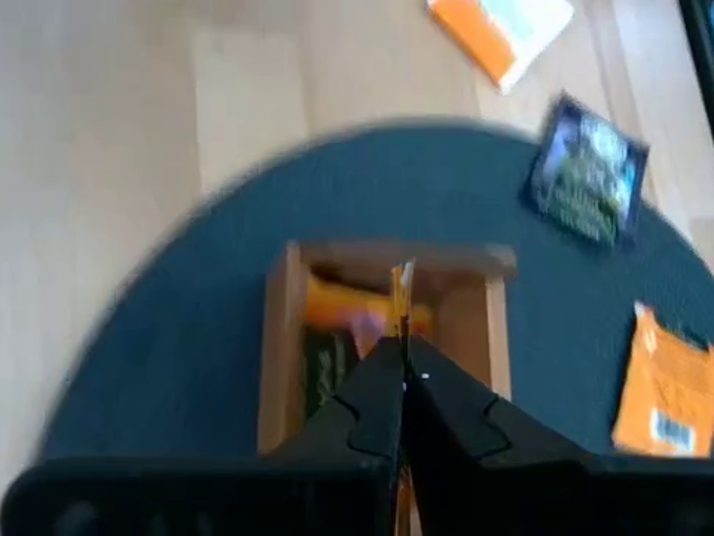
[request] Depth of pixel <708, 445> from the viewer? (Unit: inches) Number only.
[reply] 10.3
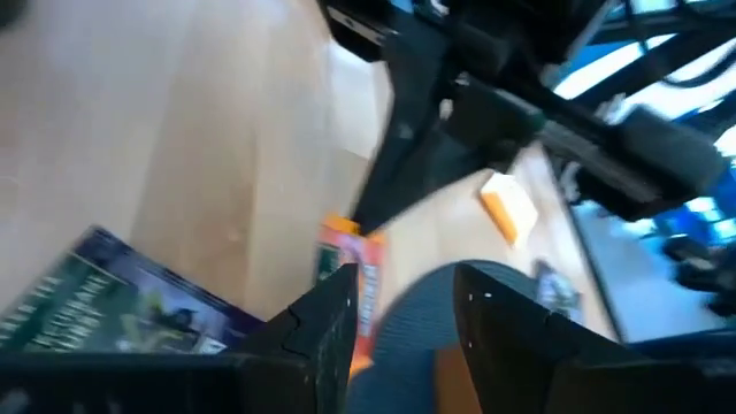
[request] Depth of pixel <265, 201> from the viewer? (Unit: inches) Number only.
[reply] 7.7
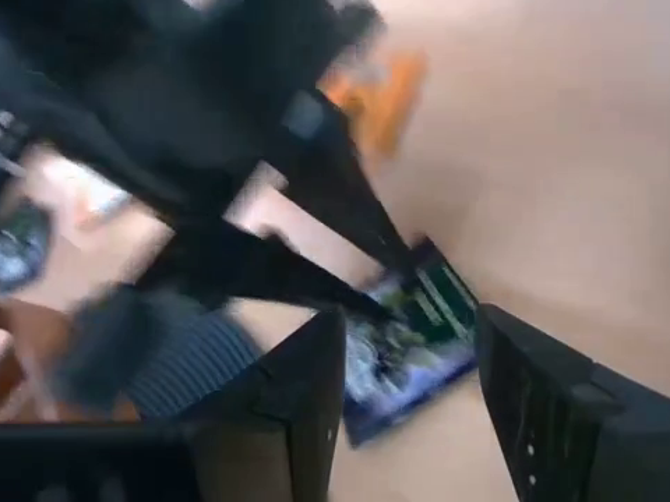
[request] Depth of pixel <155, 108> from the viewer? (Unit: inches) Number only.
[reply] 5.2
